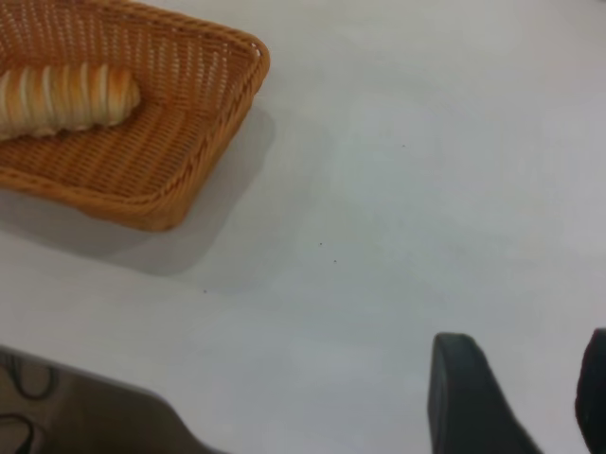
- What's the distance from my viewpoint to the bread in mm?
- 481 mm.
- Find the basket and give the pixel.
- (152,202)
